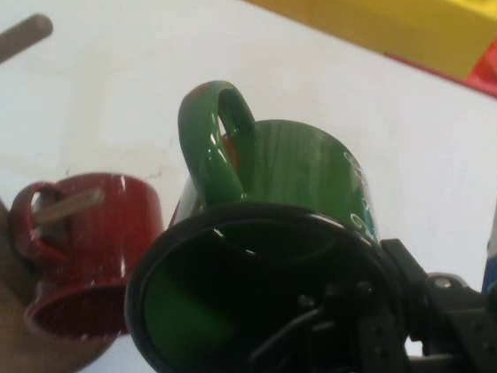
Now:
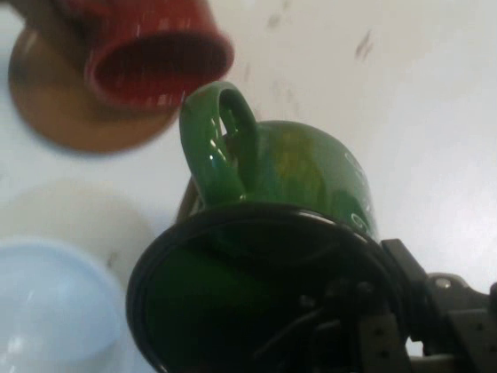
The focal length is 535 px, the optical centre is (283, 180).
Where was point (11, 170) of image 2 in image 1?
out of view
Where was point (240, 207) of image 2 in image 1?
moved
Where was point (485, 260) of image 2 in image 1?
out of view
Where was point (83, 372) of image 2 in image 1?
out of view
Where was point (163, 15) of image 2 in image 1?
[120, 269]
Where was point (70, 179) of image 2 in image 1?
out of view
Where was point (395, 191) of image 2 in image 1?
out of view
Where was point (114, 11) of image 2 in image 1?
[72, 259]
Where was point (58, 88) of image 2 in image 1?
out of view
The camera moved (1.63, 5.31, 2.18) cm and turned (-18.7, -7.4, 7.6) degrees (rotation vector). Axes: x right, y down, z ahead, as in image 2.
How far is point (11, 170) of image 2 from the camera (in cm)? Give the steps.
In image 1: out of view, so can't triangulate
Depth by eye ≈ 44.0 cm
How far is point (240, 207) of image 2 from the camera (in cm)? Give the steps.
In image 1: it moved, so can't triangulate
Depth by eye ≈ 14.2 cm
